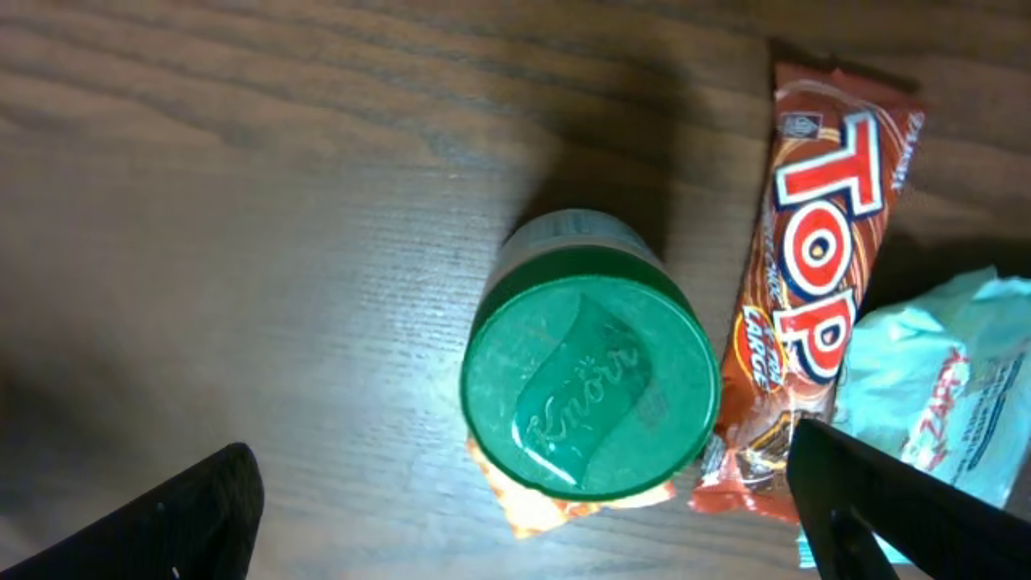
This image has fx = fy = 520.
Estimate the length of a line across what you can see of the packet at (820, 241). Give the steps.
Physical size ≈ 17.1 cm
Edges: (766, 514), (853, 76)
Size in the image = √((853 − 766)² + (514 − 76)²) = 447 px
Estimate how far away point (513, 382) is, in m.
0.129
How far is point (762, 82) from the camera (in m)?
0.181
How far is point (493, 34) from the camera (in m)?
0.183
